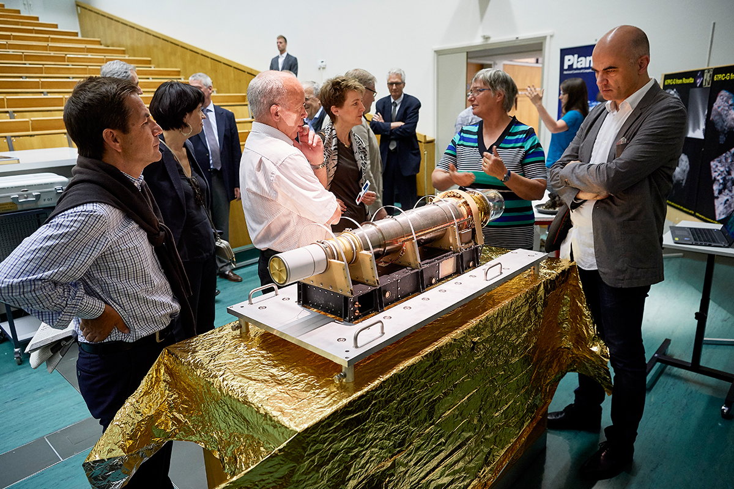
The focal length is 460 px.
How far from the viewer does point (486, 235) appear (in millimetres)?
2182

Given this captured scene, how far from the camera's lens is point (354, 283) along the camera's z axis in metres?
1.22

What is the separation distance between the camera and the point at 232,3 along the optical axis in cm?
890

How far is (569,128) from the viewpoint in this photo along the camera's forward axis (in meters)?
3.92

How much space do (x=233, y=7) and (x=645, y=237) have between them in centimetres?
928

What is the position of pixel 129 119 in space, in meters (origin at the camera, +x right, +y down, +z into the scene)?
(-0.62, -0.32, 1.20)

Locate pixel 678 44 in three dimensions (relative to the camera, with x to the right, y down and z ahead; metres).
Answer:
(3.10, -2.00, 4.63)

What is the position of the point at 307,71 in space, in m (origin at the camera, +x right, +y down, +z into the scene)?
(-1.08, -3.13, 8.38)

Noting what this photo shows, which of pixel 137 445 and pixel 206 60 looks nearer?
pixel 137 445

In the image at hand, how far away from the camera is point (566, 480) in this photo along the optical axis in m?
1.80

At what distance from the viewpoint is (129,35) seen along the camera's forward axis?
10.0 m

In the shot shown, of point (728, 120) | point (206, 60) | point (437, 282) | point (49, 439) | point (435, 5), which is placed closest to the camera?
point (437, 282)

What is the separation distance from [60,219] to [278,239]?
770 millimetres

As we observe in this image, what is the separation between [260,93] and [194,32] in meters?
9.46

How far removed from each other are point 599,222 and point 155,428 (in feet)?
5.10

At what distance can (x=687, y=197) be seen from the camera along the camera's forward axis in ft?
13.9

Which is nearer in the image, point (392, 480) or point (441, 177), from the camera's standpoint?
point (392, 480)

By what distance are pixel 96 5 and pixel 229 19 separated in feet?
14.3

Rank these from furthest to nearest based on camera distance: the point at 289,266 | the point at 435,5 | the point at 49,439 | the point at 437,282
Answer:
the point at 435,5 > the point at 49,439 > the point at 437,282 > the point at 289,266

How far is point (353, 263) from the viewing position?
3.98 ft

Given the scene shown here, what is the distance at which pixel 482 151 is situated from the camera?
7.05ft

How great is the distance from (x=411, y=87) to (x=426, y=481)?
6.72 meters

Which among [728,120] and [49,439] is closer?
[49,439]
